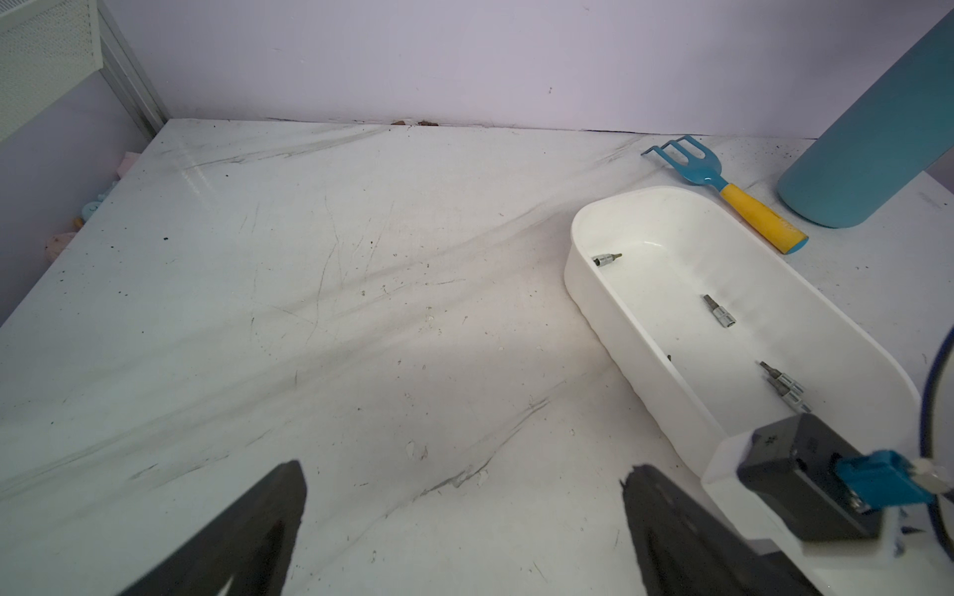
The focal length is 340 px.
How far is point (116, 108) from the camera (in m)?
0.43
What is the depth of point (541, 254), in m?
0.36
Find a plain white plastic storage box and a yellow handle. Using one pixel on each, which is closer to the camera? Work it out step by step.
Plain white plastic storage box: at (687, 361), depth ≈ 29.7 cm
Yellow handle: at (780, 232), depth ≈ 38.0 cm
Compare the depths: 29.7 < 38.0
Closer to the camera: plain white plastic storage box
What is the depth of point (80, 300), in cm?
29.8
